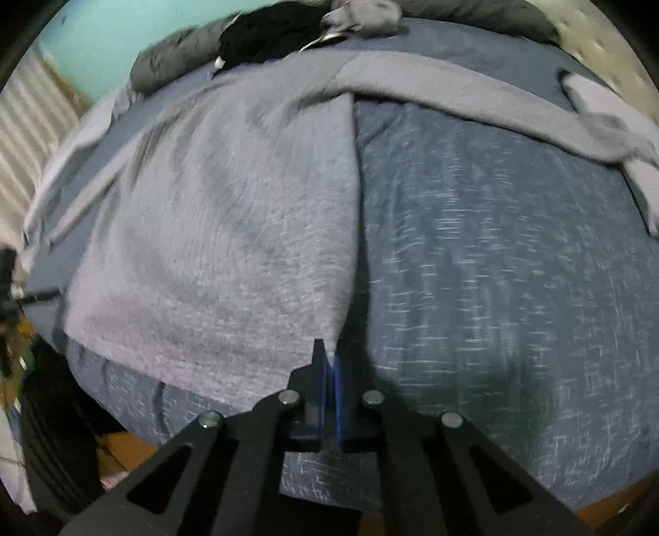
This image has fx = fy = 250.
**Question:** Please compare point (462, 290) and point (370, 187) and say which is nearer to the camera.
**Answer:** point (462, 290)

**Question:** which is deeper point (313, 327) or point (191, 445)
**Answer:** point (313, 327)

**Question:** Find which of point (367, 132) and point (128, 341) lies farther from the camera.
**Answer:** point (367, 132)

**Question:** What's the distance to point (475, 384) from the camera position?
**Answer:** approx. 10.7 centimeters

